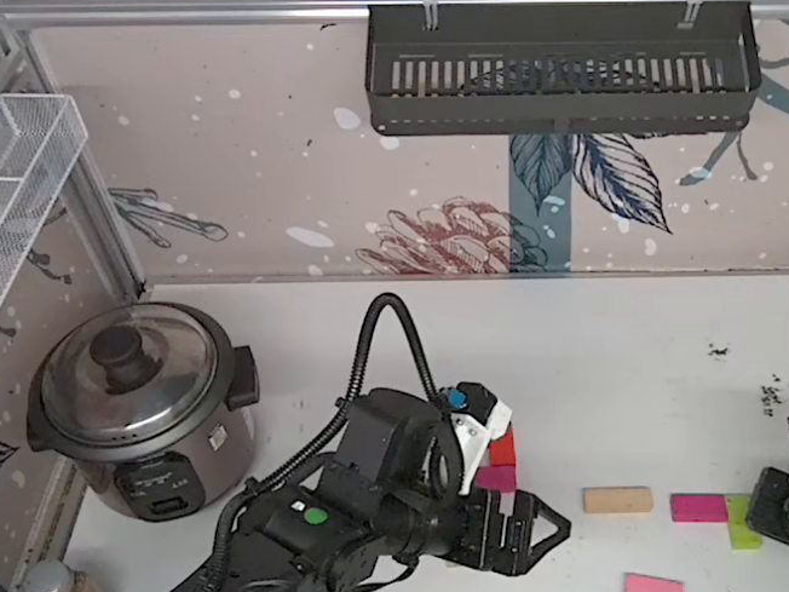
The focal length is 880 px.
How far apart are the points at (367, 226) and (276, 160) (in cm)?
16.2
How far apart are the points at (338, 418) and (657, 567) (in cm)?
47.9
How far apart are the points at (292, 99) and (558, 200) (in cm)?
37.0
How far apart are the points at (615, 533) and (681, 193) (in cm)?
47.8
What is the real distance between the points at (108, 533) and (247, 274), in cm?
43.3
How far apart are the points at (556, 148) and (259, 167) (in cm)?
38.3
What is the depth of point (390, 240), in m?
1.25
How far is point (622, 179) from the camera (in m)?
1.18
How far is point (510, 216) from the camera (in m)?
1.21
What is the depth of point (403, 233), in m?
1.23
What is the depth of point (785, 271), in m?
1.29
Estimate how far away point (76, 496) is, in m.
1.04
